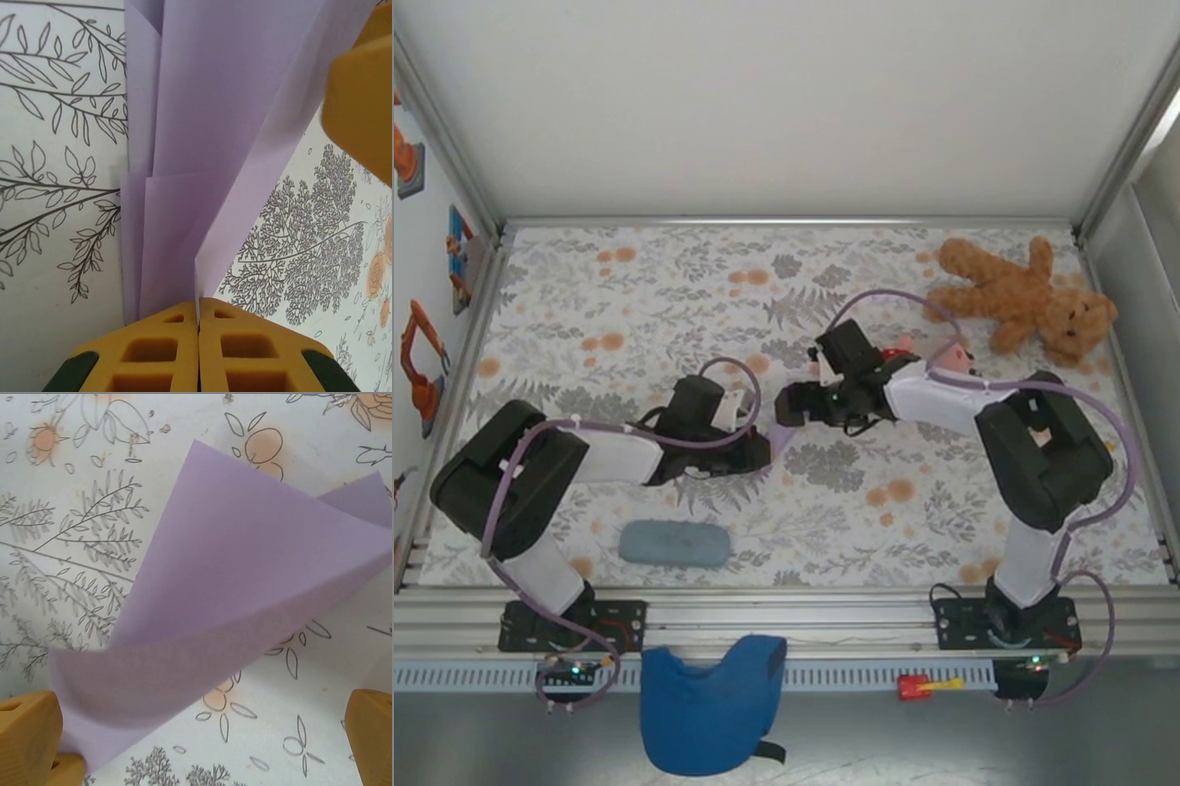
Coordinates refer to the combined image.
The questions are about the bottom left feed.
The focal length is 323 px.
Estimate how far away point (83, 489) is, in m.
0.14
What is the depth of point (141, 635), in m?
0.13
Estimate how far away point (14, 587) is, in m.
0.17
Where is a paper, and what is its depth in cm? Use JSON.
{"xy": [241, 606], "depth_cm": 11.2}
